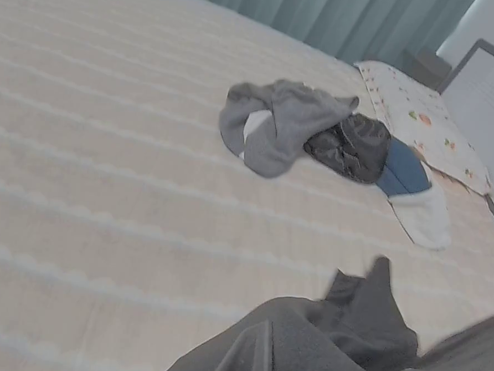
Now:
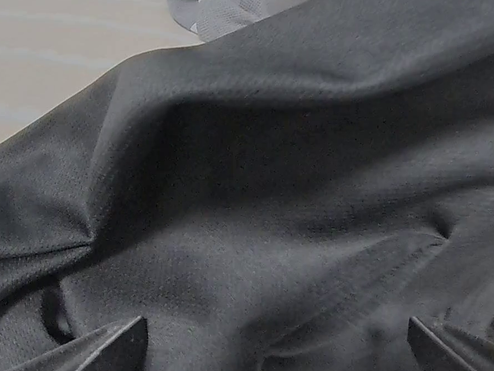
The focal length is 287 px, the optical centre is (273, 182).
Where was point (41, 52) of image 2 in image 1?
[144, 176]
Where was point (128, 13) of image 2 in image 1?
[194, 138]
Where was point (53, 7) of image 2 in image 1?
[137, 125]
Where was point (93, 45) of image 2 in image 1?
[179, 172]
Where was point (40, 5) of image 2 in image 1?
[126, 121]
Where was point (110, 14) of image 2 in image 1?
[182, 139]
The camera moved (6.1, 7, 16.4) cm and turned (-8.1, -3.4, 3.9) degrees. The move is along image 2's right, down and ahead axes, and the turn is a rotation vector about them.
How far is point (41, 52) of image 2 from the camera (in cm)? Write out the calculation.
In image 1: (144, 176)
Lens distortion: too large to triangulate
Depth: about 20.3 cm
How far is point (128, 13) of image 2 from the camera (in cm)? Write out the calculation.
In image 1: (194, 138)
Lens distortion: too large to triangulate
Depth: about 28.3 cm
